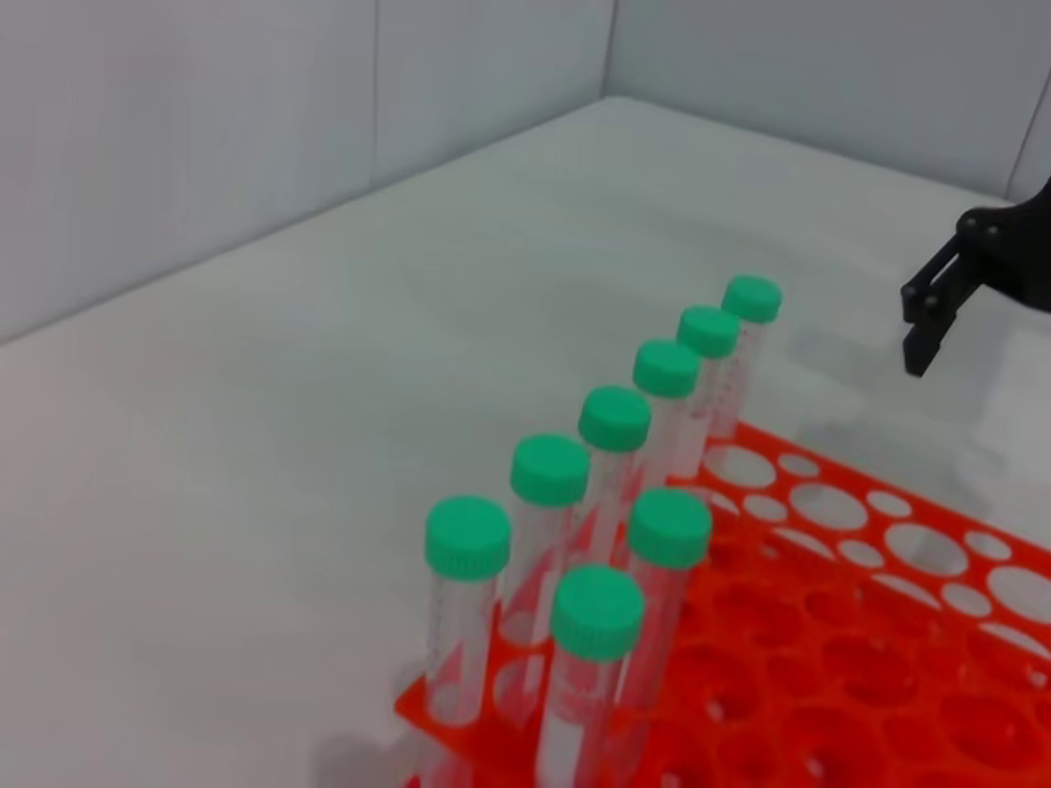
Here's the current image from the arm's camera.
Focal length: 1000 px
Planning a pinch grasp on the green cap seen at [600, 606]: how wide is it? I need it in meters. 0.02m
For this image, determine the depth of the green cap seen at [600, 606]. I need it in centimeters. 23cm
